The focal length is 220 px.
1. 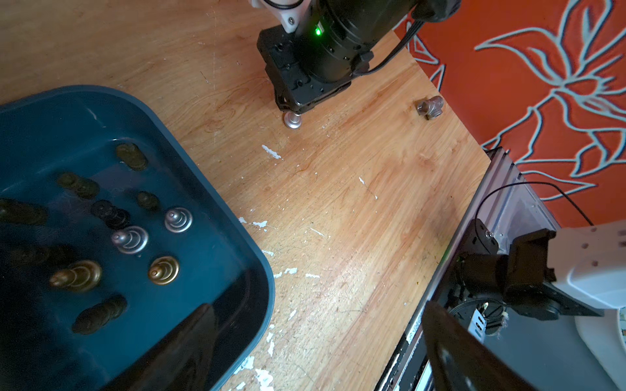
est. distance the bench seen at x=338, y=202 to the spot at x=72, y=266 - 271 mm
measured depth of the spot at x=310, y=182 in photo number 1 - 301 mm
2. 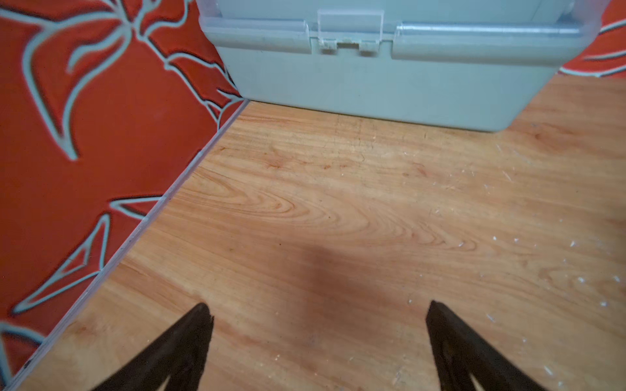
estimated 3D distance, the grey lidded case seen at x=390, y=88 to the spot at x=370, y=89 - 24 mm
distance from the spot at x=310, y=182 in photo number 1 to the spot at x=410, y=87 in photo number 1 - 292 mm
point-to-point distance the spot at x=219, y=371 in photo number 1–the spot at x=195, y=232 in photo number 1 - 122 mm
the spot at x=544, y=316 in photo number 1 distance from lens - 264 mm
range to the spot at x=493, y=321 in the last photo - 175 mm
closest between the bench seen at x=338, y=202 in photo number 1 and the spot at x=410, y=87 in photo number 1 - the bench seen at x=338, y=202 in photo number 1
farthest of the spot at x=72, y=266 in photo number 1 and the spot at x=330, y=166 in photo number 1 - the spot at x=330, y=166 in photo number 1
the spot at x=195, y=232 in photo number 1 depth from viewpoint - 234 mm
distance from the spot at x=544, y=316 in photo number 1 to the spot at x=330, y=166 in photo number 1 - 315 mm
